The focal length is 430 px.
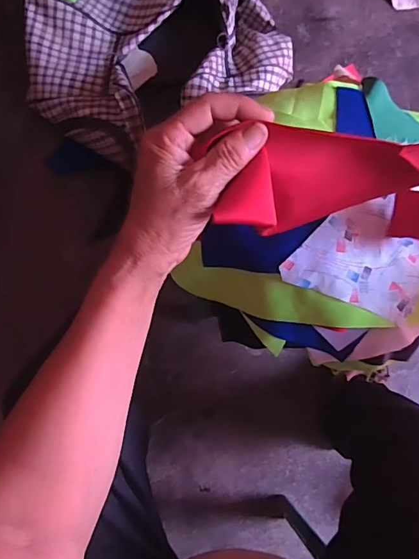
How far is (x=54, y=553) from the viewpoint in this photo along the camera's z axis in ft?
0.87

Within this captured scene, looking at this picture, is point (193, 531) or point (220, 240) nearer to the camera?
point (220, 240)

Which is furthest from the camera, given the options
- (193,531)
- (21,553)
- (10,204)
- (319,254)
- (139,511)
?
(10,204)

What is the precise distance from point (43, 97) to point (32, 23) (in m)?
0.12

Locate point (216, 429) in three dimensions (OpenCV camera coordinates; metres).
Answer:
(0.012, 0.259, 0.752)

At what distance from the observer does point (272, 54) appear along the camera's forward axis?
2.542 feet

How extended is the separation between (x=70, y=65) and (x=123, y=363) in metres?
0.64

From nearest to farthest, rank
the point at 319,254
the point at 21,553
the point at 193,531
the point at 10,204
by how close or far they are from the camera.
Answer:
the point at 21,553 → the point at 319,254 → the point at 193,531 → the point at 10,204

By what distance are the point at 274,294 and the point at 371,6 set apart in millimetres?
737

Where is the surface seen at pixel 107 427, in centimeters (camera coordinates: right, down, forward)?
(-6.8, 10.0, 28.9)

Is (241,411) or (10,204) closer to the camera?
(241,411)

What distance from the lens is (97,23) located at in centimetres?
74.9

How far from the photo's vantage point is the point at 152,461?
733 mm

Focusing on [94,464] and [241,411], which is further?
[241,411]

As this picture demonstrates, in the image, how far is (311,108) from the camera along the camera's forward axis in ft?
1.66

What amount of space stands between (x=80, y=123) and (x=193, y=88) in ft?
0.64

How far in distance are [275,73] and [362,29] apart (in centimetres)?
25.8

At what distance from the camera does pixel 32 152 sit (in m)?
0.85

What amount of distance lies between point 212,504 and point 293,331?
0.41 meters

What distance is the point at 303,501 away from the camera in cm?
76.0

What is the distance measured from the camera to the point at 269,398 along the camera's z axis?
776mm

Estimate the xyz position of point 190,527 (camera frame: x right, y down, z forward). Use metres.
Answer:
(-0.033, 0.421, 0.735)

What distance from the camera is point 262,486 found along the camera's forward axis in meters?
0.75
